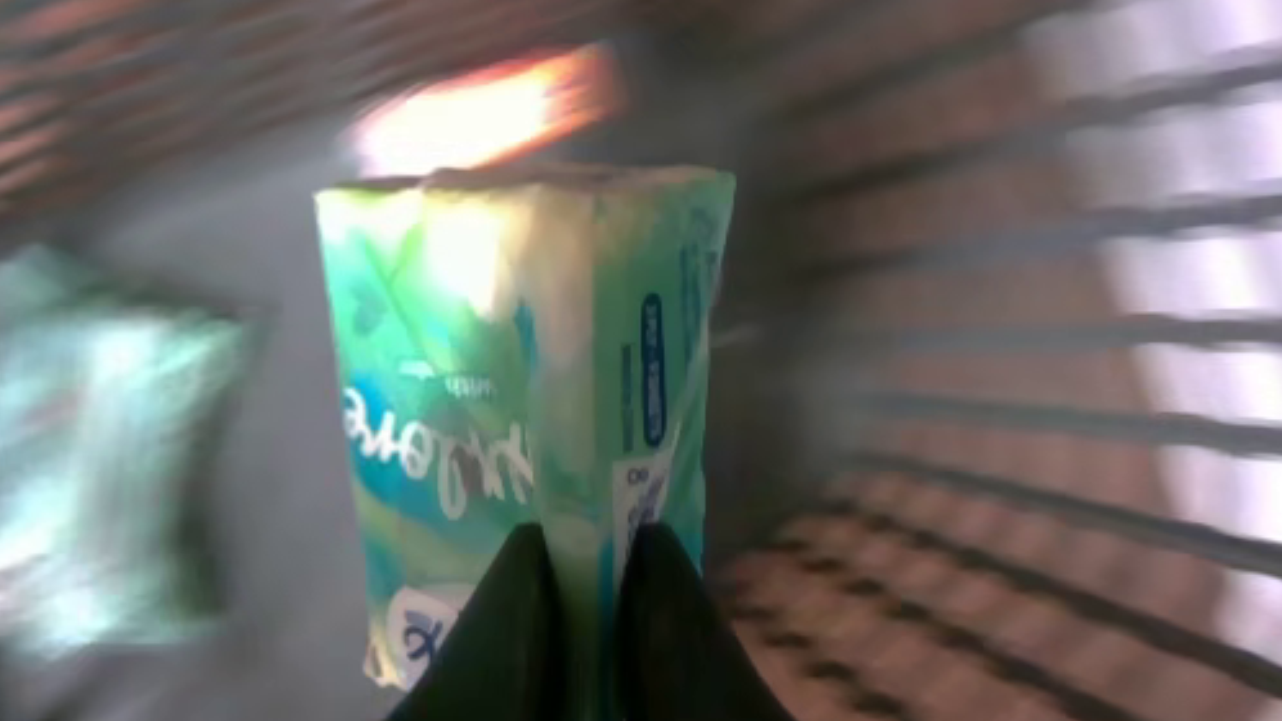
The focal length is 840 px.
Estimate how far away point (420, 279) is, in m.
0.090
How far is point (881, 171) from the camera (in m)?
0.339
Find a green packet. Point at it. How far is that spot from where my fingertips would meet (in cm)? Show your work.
Where the fingertips would meet: at (570, 573), depth ≈ 9.5 cm
Green packet: at (65, 570), depth ≈ 25.3 cm
Forward = object depth - fingertip depth = 25.3 - 9.5 = 15.8 cm
Right of the fingertips ≈ -15.6 cm
Down from the fingertips ≈ 5.6 cm
Distance = sqrt(forward^2 + right^2 + down^2) = sqrt(15.8^2 + (-15.6)^2 + 5.6^2) = 22.9 cm
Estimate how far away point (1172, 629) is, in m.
0.244
